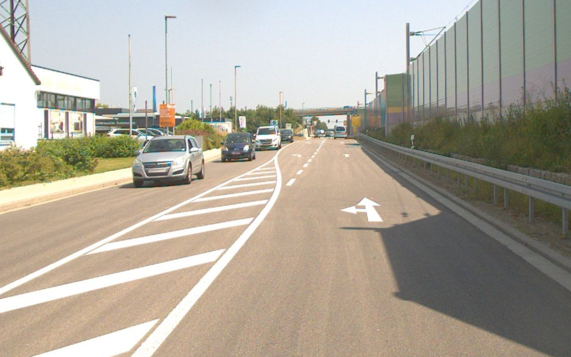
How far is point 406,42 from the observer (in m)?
69.8

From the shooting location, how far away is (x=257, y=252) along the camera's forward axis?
10187 mm

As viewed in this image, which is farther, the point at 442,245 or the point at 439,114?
the point at 439,114

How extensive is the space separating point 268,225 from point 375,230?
5.91ft

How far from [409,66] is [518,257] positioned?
58054 mm

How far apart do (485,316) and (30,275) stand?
5.12m

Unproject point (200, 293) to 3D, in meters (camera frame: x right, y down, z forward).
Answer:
(-0.79, 1.03, 7.73)

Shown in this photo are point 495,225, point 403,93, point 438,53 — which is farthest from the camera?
point 403,93

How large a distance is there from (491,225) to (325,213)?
3195mm

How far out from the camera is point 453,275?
8603mm

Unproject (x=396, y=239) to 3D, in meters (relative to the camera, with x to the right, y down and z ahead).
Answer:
(1.59, 0.82, 11.45)

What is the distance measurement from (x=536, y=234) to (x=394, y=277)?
12.6 feet

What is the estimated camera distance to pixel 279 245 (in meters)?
10.8

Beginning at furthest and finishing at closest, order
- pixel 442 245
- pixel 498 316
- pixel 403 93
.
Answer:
pixel 403 93 → pixel 442 245 → pixel 498 316

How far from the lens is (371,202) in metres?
17.1

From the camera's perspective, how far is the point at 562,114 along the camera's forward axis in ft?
59.4

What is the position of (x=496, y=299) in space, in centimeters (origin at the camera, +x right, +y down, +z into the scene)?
(194, 106, 730)

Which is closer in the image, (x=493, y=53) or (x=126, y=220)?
(x=126, y=220)

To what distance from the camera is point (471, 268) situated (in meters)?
8.98

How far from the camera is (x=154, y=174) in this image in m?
25.3

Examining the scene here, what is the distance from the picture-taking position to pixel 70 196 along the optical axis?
72.9ft

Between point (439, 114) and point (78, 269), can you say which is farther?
point (439, 114)

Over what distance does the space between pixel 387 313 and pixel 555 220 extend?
745 centimetres
